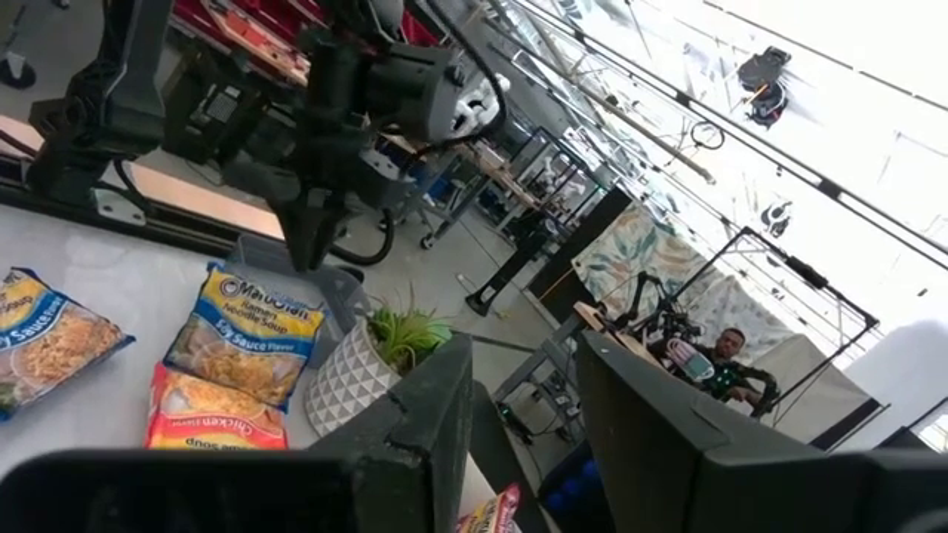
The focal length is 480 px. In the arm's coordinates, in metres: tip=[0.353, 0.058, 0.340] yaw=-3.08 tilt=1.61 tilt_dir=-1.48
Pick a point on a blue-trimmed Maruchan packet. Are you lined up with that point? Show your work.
Blue-trimmed Maruchan packet: at (245, 329)
Going straight down, the gripper lands: below the image
Error right in the image ≈ -0.096 m
Error up in the image ≈ 0.335 m
Image right, in the arm's axes = (cos(yaw), sin(yaw)) = (cos(-3.08), sin(-3.08)) = (-0.998, -0.062)
Image up, in the arm's axes = (-sin(yaw), cos(yaw)) = (0.062, -0.998)
Move = error right × image right + error up × image up = -0.096 × (-0.998, -0.062) + 0.335 × (0.062, -0.998) = (0.117, -0.328) m
New position = tip + move = (0.353, 0.058) + (0.117, -0.328) = (0.470, -0.270) m
Length of the move = √(0.117² + (-0.328)²) = 0.348 m
Lined up (within 0.02 m)? 0.348 ≥ 0.02, so no
